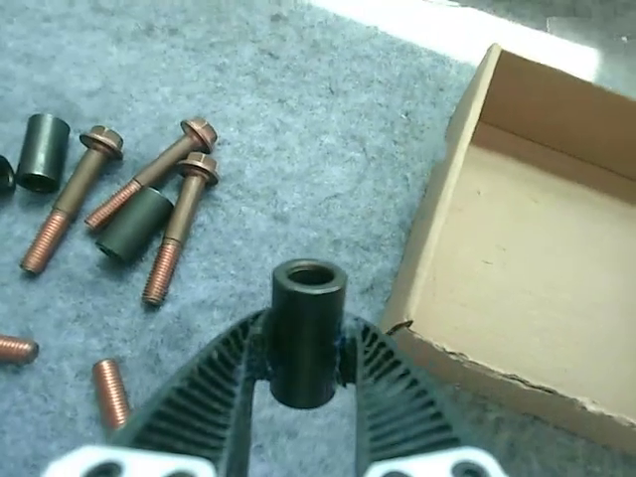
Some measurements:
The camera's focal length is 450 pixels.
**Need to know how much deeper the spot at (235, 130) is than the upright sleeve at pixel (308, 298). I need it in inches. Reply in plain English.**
Depth difference is 5.4 inches.

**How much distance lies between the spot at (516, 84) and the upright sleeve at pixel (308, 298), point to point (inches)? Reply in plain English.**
Estimated: 7.4 inches.

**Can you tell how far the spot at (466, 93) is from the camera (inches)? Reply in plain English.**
9.1 inches or so.

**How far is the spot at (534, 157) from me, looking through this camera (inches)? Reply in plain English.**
I'd estimate 10.1 inches.

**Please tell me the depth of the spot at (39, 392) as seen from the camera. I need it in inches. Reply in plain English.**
It's roughly 7.0 inches from the lens.

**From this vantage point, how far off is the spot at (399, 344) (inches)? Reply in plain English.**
The camera is 6.9 inches from the spot at (399, 344).

